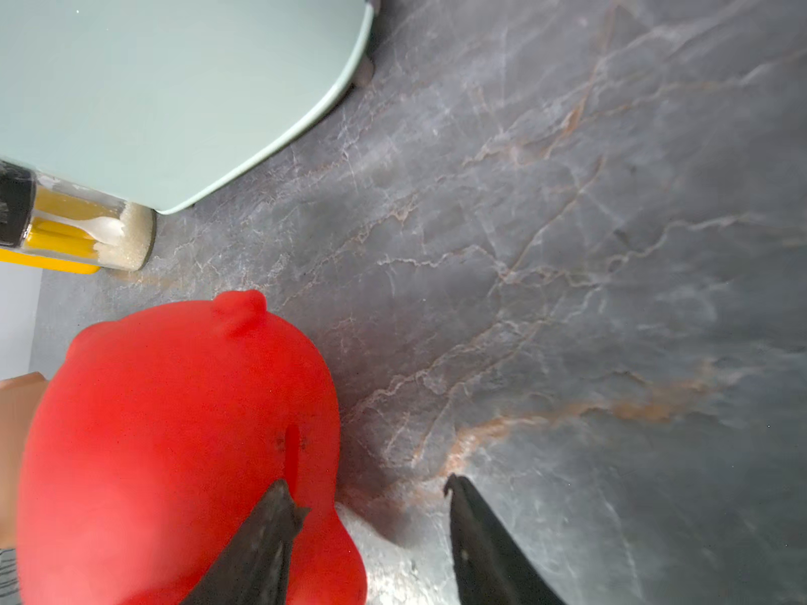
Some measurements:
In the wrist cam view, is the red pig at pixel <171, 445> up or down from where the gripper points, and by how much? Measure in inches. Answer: up: 0.6
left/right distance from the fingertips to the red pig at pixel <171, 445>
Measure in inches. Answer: left: 2.1
